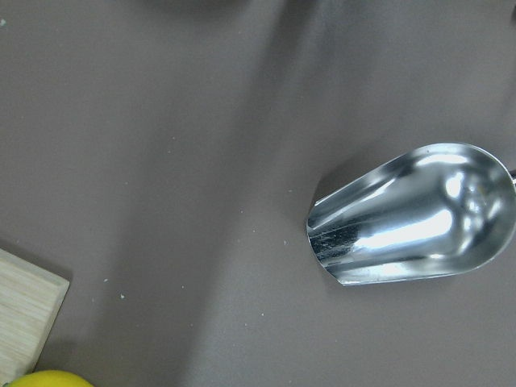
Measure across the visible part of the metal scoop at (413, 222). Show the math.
Actual span ≈ 9.8 cm
Opposite edges: (406, 154), (419, 278)
Span in pixels = √((419 - 406)² + (278 - 154)²) = 125 px
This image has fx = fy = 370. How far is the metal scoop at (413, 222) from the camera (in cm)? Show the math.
Depth = focal length × actual span / span in pixels = 370 × 9.8 / 125 = 29.0 cm
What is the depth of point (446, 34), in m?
0.30
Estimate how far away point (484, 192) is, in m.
0.27
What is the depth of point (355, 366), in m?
0.31
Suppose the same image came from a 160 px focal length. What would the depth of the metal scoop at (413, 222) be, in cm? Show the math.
Depth = focal length × actual span / span in pixels = 160 × 9.8 / 125 = 12.5 cm
